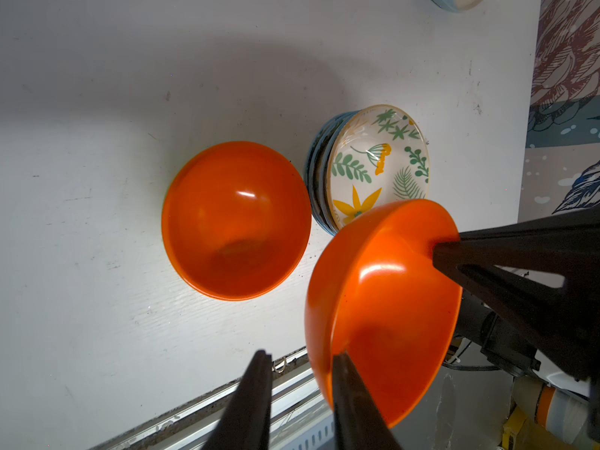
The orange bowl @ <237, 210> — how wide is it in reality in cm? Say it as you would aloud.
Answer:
Eleven centimetres
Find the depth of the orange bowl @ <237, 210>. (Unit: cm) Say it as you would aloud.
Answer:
Twenty-three centimetres
